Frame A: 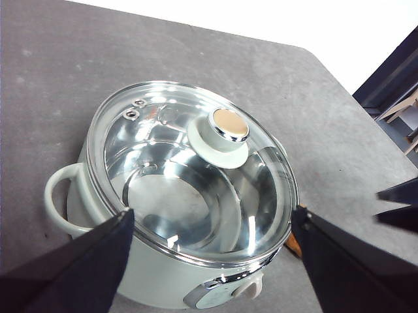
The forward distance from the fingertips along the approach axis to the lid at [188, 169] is 29.3 cm.
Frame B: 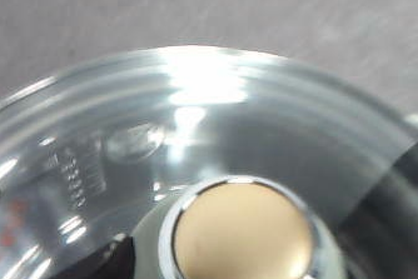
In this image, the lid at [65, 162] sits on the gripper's left.
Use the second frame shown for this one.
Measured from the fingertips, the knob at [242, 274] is 2.8 cm away.
